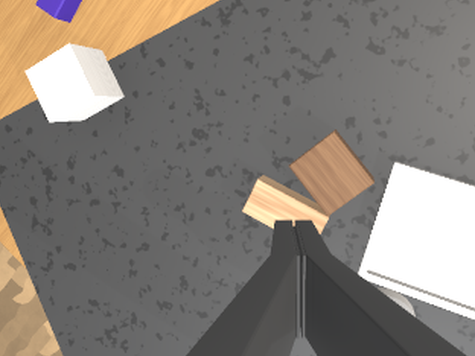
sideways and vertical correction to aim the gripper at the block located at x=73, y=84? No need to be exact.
Adjust 16 cm to the left and 5 cm up.
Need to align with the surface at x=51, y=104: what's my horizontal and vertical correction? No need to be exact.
Move 18 cm to the left and 3 cm up.
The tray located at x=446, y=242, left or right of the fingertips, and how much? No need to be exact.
Something like 13 cm to the right.
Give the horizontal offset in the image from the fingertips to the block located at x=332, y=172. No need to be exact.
Approximately 4 cm to the right.
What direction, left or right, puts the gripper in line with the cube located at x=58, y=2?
Left.
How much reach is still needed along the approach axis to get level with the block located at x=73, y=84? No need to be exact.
23 cm.
